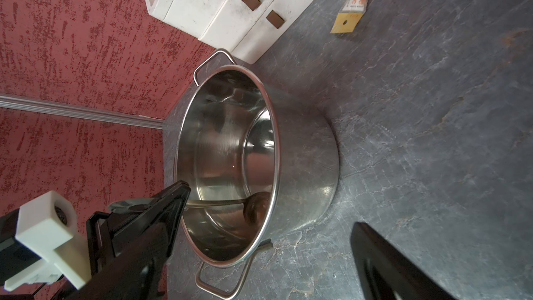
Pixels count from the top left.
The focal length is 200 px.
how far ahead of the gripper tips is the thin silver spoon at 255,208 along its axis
approx. 230 mm

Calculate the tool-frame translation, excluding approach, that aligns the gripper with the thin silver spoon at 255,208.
left 5 mm, then down 241 mm

